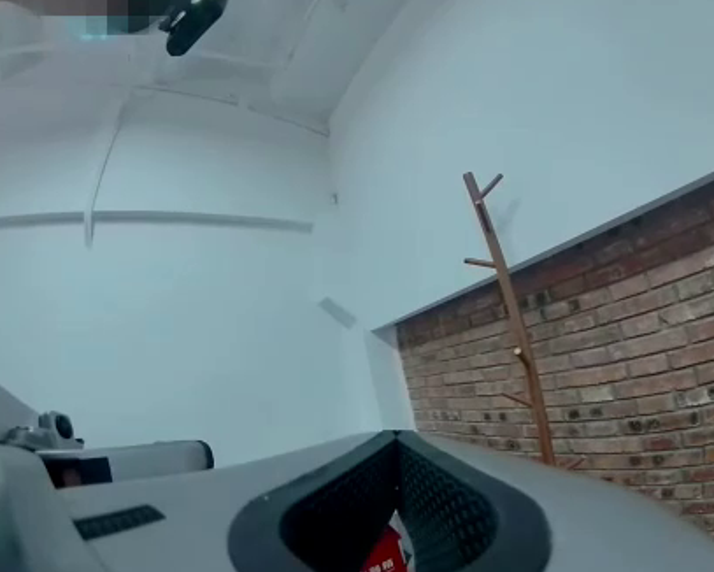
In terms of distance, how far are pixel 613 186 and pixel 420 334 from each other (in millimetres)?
1034

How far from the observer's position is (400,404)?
1341 millimetres

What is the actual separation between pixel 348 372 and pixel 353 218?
2.991 ft

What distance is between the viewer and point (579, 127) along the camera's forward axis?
1.701 feet

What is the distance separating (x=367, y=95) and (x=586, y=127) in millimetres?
1404

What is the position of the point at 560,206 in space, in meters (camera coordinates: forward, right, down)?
(0.588, 0.548, -0.233)

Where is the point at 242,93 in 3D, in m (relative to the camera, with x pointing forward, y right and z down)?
(1.726, -0.881, -1.421)

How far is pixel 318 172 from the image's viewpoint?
1.852 metres

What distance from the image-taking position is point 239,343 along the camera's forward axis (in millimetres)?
1249

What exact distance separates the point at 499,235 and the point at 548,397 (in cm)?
58.2

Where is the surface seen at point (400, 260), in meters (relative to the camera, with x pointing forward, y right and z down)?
(1.216, 0.201, -0.120)

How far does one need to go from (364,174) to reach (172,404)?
152.1 cm

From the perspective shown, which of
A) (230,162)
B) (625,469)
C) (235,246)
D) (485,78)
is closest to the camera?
(625,469)

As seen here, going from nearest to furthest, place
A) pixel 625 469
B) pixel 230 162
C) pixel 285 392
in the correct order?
pixel 625 469 → pixel 285 392 → pixel 230 162

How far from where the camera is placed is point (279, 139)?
5.907 ft

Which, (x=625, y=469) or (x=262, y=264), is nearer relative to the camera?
(x=625, y=469)

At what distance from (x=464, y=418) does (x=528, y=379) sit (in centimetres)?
59.0

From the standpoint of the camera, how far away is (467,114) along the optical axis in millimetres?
866

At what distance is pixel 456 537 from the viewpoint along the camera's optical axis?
0.050 meters

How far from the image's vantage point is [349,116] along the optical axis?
171.0 centimetres

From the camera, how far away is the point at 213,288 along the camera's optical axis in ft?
4.214

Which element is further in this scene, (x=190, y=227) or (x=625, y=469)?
(x=190, y=227)

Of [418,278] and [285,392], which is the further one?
[285,392]
